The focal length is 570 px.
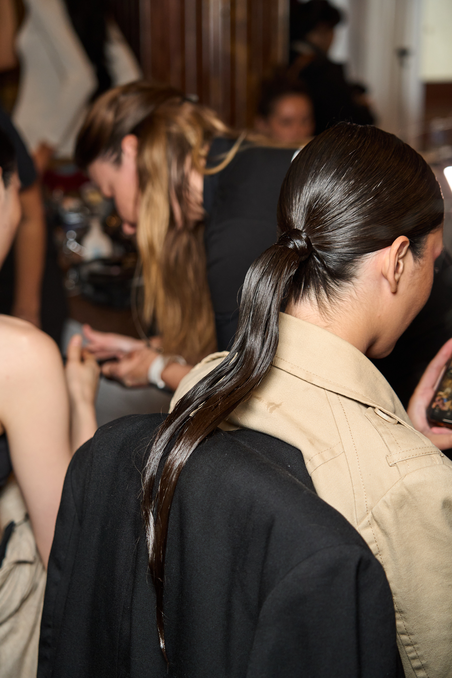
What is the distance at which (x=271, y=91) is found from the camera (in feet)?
8.55

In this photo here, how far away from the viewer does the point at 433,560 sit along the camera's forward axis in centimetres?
57

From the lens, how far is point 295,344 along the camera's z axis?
65cm

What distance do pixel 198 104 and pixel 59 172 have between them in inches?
66.3

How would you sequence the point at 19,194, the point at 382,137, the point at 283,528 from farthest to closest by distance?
1. the point at 19,194
2. the point at 382,137
3. the point at 283,528

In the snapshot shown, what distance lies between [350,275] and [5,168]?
31.4 inches

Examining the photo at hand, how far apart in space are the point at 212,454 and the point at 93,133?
1012mm

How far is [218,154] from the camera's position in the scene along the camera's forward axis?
1.20 metres

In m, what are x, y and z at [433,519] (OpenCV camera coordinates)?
(0.20, 0.18, 0.56)

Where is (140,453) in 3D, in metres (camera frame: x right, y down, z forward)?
(-0.09, 0.12, 0.62)

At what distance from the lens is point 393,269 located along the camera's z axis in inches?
26.8

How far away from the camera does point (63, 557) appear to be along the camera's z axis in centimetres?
71

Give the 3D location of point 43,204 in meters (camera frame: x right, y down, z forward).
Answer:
(-0.56, -0.41, 1.75)

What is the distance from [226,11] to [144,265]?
7.33 ft

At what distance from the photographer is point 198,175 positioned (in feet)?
4.00

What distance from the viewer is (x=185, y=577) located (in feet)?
1.86

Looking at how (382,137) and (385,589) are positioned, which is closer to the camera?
(385,589)

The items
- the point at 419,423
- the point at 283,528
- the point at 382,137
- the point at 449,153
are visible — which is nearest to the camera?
the point at 283,528

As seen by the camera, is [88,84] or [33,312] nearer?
[33,312]

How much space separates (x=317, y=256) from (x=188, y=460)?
29cm

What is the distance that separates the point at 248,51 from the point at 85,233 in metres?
1.52

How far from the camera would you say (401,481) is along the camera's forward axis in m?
0.55

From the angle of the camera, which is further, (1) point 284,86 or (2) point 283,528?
(1) point 284,86
